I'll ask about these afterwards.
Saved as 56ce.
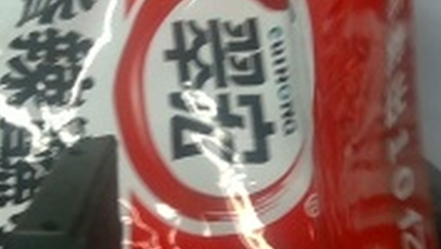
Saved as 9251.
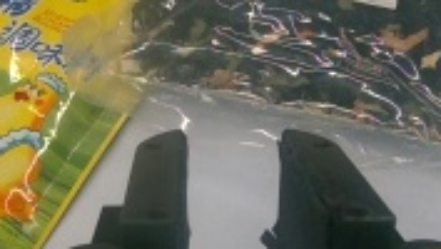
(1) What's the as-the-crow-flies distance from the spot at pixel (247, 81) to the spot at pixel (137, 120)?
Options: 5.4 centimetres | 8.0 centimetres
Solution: 5.4 centimetres
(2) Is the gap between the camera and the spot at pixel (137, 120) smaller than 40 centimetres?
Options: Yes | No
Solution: Yes
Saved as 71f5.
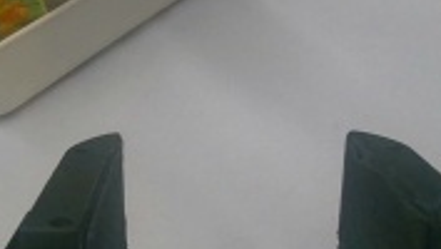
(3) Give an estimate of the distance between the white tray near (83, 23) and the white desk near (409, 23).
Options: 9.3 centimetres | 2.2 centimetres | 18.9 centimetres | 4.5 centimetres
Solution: 18.9 centimetres
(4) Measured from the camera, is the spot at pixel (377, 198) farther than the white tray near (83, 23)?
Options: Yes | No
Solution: No
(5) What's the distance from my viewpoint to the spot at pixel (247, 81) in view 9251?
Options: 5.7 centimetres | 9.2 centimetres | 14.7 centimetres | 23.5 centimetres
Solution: 23.5 centimetres
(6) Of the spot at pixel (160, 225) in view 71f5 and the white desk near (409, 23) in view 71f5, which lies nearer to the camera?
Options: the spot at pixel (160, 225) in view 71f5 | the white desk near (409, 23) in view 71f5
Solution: the spot at pixel (160, 225) in view 71f5
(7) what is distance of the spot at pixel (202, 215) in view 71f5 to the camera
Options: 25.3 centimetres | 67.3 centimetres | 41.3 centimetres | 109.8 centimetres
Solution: 25.3 centimetres
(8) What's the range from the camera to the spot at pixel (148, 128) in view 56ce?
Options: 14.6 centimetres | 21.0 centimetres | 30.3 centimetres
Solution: 14.6 centimetres
